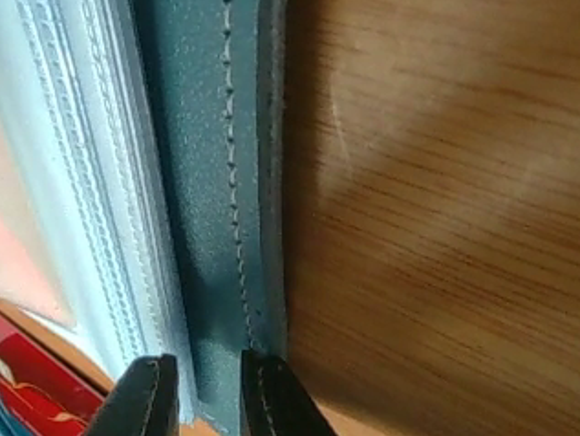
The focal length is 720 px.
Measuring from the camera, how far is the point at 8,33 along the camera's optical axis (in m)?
0.070

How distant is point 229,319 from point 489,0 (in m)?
0.051

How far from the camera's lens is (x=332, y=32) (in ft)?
0.196

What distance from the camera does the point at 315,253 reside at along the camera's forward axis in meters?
0.080

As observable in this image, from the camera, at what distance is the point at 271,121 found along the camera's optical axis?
2.63 inches

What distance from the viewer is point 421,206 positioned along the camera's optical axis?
66 mm

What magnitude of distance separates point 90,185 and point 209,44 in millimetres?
25

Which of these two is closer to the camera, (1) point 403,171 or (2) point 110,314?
(1) point 403,171

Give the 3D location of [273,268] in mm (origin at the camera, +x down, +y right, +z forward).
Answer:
(5, -2, 81)

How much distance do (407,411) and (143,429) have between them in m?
0.031

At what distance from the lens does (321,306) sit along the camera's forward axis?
8.6cm

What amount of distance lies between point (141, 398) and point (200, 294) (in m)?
0.014

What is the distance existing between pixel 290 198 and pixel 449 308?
0.062 feet

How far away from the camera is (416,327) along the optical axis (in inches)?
3.03

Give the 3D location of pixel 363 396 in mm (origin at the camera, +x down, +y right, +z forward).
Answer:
(21, 9, 92)

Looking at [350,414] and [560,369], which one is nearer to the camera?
[560,369]

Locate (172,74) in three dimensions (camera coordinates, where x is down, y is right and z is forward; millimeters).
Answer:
(-14, -11, 67)

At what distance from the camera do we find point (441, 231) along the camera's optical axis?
0.218 feet

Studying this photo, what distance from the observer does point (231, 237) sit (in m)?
0.077

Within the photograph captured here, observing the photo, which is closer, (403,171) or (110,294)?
(403,171)
